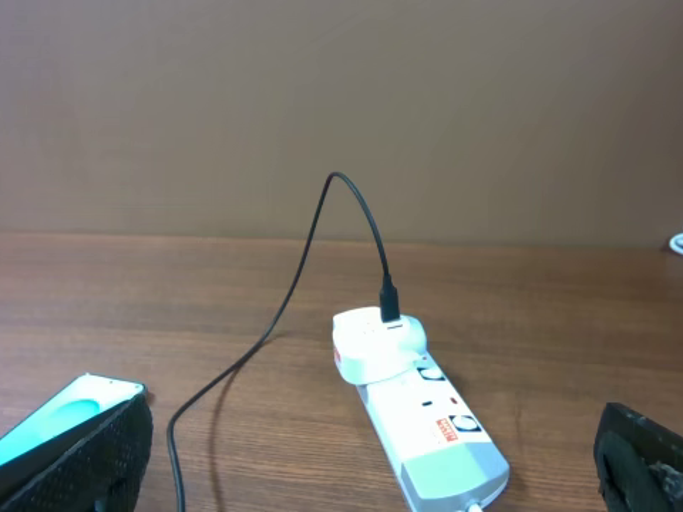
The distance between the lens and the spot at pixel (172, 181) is 0.67m.
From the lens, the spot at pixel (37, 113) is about 0.66m away.
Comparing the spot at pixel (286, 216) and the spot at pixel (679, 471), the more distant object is the spot at pixel (286, 216).
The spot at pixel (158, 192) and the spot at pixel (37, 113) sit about 0.19m from each other.
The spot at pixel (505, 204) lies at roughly 0.60m from the camera.
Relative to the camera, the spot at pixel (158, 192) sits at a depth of 0.68m.
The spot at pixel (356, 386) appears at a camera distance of 0.36m.
